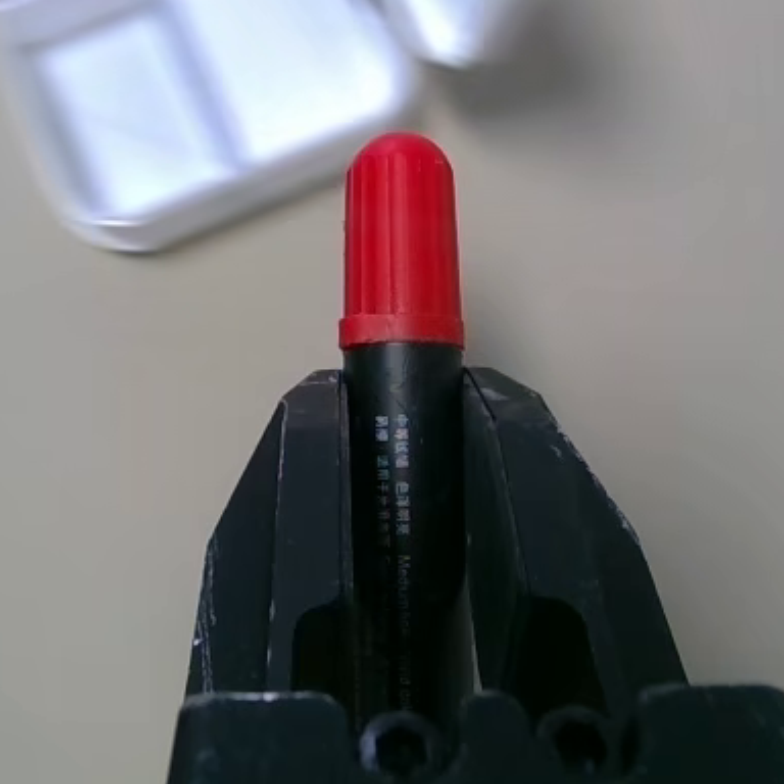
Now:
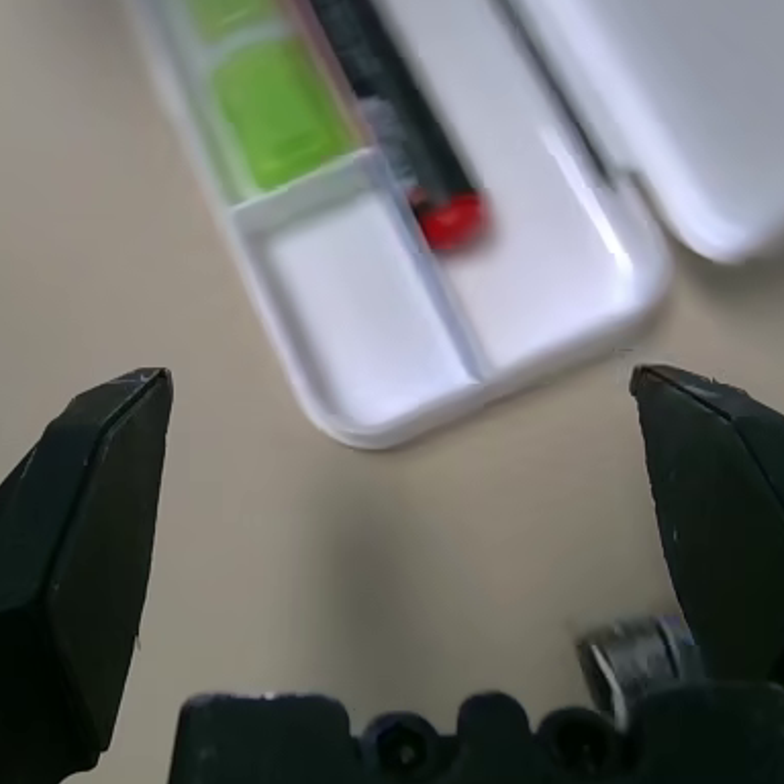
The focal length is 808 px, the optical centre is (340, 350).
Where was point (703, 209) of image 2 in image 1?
[438, 7]
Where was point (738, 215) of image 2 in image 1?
[462, 7]
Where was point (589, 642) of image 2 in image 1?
hidden
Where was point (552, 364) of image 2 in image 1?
[306, 164]
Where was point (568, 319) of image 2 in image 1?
[322, 122]
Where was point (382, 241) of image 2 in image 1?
[151, 50]
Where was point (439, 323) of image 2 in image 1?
[202, 127]
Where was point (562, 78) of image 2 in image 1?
out of view
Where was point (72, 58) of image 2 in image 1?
out of view
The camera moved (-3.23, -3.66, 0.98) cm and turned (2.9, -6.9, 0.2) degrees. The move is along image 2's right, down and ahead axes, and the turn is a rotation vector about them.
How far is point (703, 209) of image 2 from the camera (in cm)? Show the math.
Match in image 1: (438, 7)
Lens distortion: small
With the camera's turn undone = (438, 7) rotated by (-2.9, 6.9, -0.2) degrees = (535, 47)
Shift in x = 535 - 703 = -168 px
Pixels from centre = 535 - 340 = 195 px
Depth = (focal length * move right - pixels from centre * move ahead) / shift = (808 * (-3.23) - 195 * 0.98) / (-168) = (-2609.84 - 191.1) / (-168) = -2800.94 / (-168) = 16.7 cm
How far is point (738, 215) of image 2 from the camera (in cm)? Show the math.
Match in image 1: (462, 7)
Lens distortion: small
With the camera's turn undone = (462, 7) rotated by (-2.9, 6.9, -0.2) degrees = (559, 46)
Shift in x = 559 - 738 = -179 px
Pixels from centre = 559 - 340 = 219 px
Depth = (focal length * move right - pixels from centre * move ahead) / shift = (808 * (-3.23) - 219 * 0.98) / (-179) = (-2609.84 - 214.62) / (-179) = -2824.46 / (-179) = 15.8 cm
